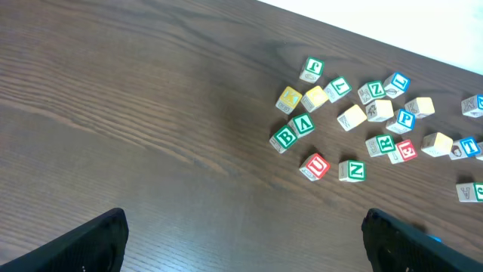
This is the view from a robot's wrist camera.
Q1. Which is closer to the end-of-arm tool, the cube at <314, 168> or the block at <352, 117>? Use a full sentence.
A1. Of the cube at <314, 168> and the block at <352, 117>, the manipulator's fingertips sit nearer to the cube.

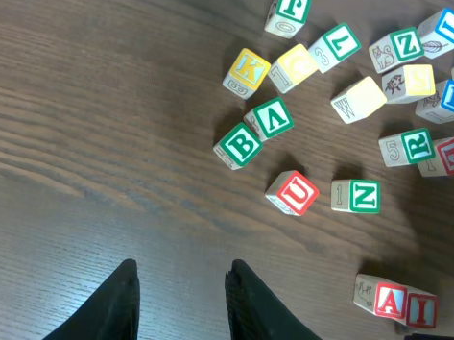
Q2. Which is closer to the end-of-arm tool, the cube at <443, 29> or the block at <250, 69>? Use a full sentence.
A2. Of the cube at <443, 29> and the block at <250, 69>, the manipulator's fingertips sit nearer to the block.

